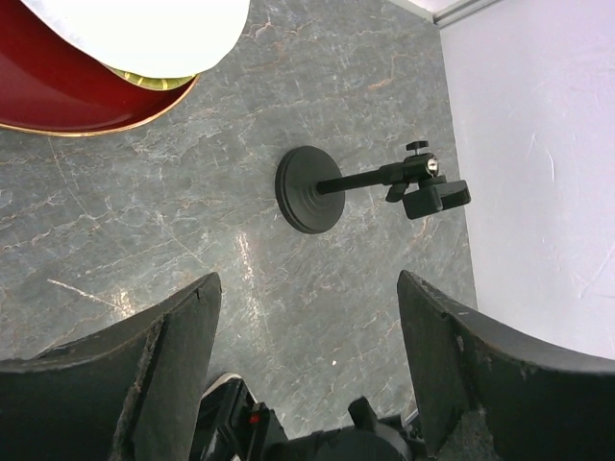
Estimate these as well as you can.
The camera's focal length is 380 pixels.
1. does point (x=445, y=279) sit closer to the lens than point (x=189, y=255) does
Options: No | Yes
No
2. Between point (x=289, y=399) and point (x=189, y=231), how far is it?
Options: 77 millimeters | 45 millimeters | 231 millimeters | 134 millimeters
231 millimeters
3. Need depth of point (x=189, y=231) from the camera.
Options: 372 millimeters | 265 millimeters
372 millimeters
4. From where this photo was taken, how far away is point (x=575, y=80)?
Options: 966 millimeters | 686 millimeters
686 millimeters
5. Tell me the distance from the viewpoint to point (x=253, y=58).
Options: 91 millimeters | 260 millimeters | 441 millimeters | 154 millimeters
441 millimeters
